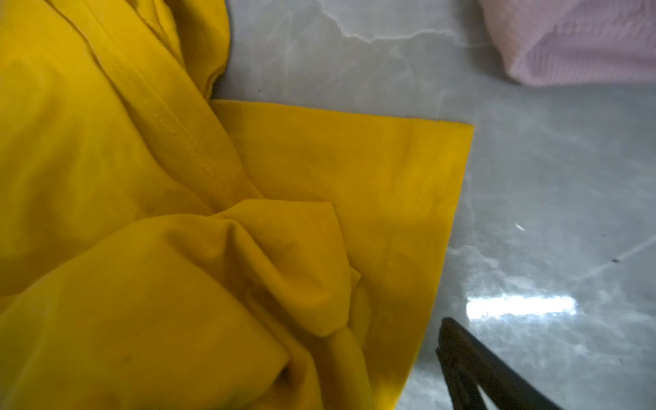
Q: What's the depth to the surface at (x=458, y=194)?
(A) 1.9 inches
(B) 7.9 inches
(C) 3.9 inches
A: (C) 3.9 inches
Q: How far does the camera sit from the surface at (x=299, y=32)?
(A) 2.6 inches
(B) 4.6 inches
A: (B) 4.6 inches
Q: How far into the scene is the surface at (x=442, y=29), counting from the camera?
(A) 3.9 inches
(B) 7.8 inches
A: (A) 3.9 inches
Q: What is the distance between the camera and the surface at (x=135, y=165)?
(A) 3.9 inches
(B) 15.1 inches
(C) 9.6 inches
(D) 6.1 inches
A: (A) 3.9 inches
Q: Estimate how far from the lens the surface at (x=399, y=195) is.
(A) 0.4 inches
(B) 1.9 inches
(C) 0.9 inches
(D) 4.2 inches
A: (D) 4.2 inches
Q: How far does the surface at (x=447, y=254) lie from the point of view of this shot?
(A) 1.0 inches
(B) 4.2 inches
(C) 2.1 inches
A: (B) 4.2 inches
